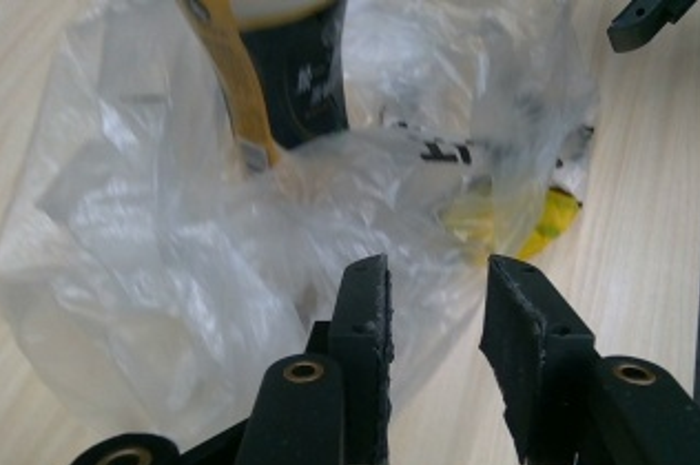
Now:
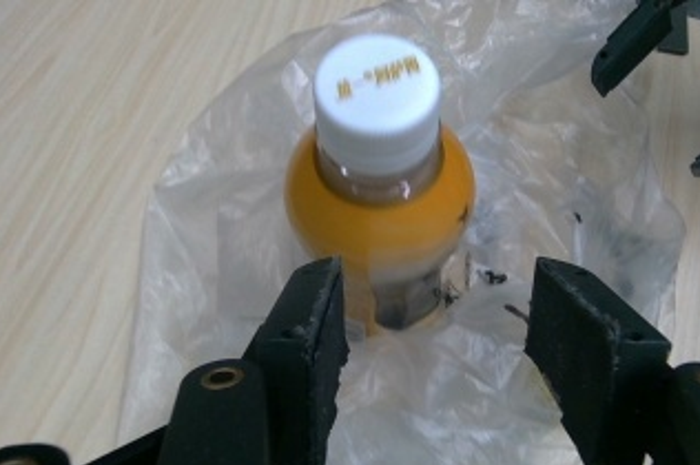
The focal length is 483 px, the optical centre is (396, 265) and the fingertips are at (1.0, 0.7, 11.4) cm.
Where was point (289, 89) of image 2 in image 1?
out of view
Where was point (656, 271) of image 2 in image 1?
[564, 116]
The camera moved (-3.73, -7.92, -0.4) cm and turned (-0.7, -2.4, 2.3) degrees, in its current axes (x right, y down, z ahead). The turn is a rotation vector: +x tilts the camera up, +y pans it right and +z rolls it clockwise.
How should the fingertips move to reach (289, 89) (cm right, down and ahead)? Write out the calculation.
In image 1: out of view, so can't triangulate
Estimated depth ≈ 25.2 cm
Right of the camera ≈ -5.7 cm
Down from the camera ≈ -9.3 cm
From the fingertips = (right, down, depth) − fingertips = (-5.7, -9.3, 25.2) − (1.0, 0.7, 11.4) = (-6.7, -10.0, 13.8) cm
Would the fingertips close on that exact spot? no
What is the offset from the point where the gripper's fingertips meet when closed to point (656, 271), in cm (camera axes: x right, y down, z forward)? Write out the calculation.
In image 1: (564, 116)
Lens distortion: small
Corrected for the turn = (564, 116) rotated by (0.7, 2.4, -2.3) degrees = (581, 100)
Shift in y = 100 − 271 = -171 px
Pixels from centre = 100 − 265 = -165 px
Depth = (focal length × move down − pixels from centre × move ahead) / shift = (483 × (-7.92) − (-165) × (-0.4)) / (-171) = (-3825.36 − 66) / (-171) = -3891.36 / (-171) = 22.8 cm
Right of the camera = (x − centre x) × depth / focal length = (656 − 396) × 22.8 / 483 = 12.3 cm
Down from the camera = (y − centre y) × depth / focal length = (271 − 265) × 22.8 / 483 = 0.3 cm
From the fingertips = (right, down, depth) − fingertips = (12.3, 0.3, 22.8) − (1.0, 0.7, 11.4) = (11.3, -0.4, 11.4) cm
Would the fingertips close on that exact spot? no
